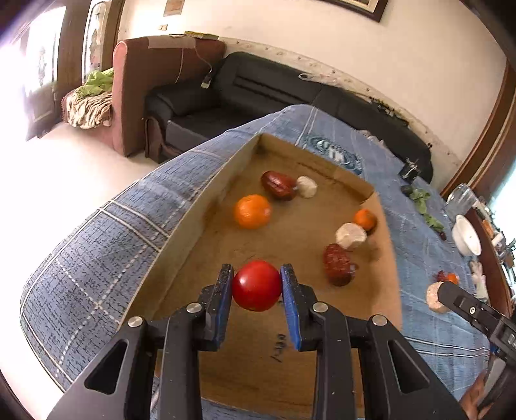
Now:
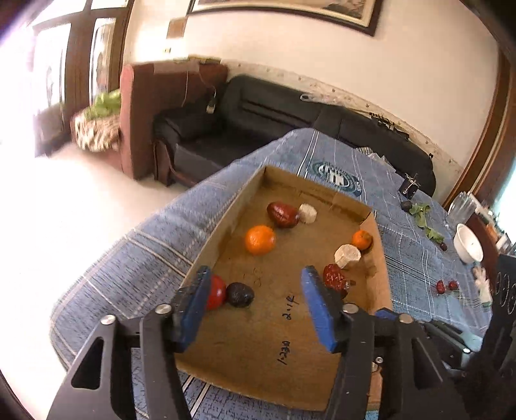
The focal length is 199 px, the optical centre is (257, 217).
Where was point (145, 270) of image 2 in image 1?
[117, 246]
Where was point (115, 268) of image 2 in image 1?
[84, 244]
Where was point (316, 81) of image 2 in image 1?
[316, 61]
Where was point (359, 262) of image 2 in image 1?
[364, 244]
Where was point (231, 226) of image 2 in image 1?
[219, 196]
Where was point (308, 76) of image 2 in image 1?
[307, 55]
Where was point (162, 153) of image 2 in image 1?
[154, 129]
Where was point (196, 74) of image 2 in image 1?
[192, 49]
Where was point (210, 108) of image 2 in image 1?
[205, 84]
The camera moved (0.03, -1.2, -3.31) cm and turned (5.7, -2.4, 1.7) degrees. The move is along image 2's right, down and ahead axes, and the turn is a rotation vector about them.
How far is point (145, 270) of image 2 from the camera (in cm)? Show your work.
Match in image 1: (117, 246)
Lens distortion: too large to triangulate
Depth by eye ≈ 17.0 cm
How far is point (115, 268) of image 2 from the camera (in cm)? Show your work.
Match in image 1: (84, 244)
Lens distortion: too large to triangulate
Depth by eye ≈ 16.0 cm
